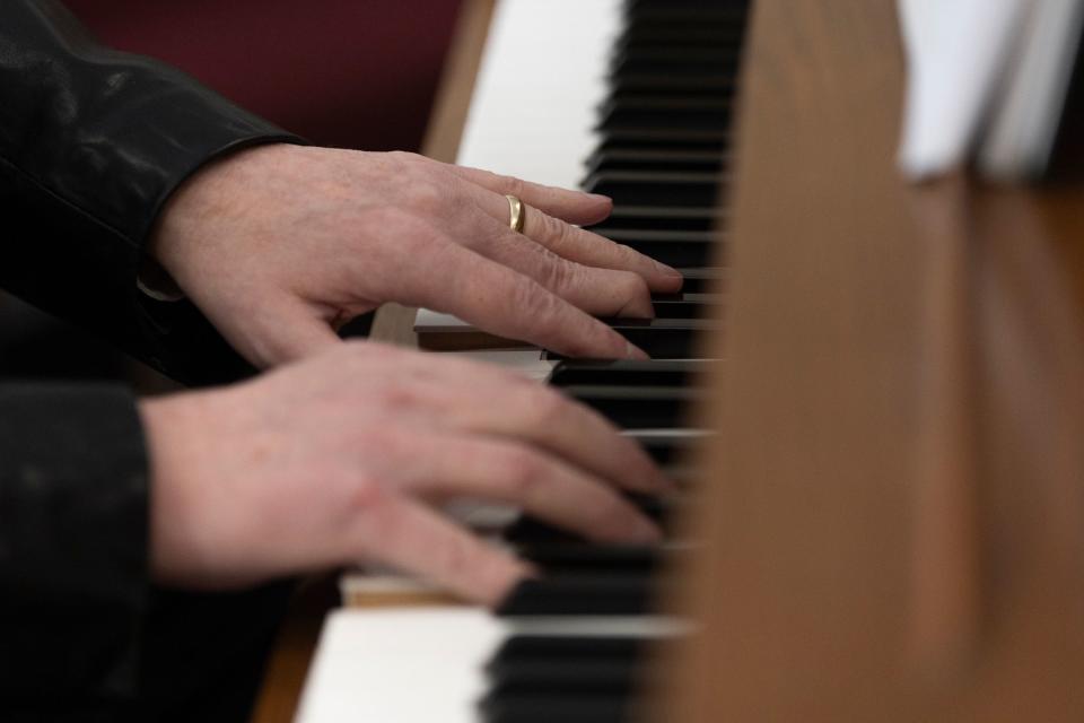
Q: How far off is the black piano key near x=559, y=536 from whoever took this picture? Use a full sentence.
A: The black piano key near x=559, y=536 lies at roughly 80.6 cm from the camera.
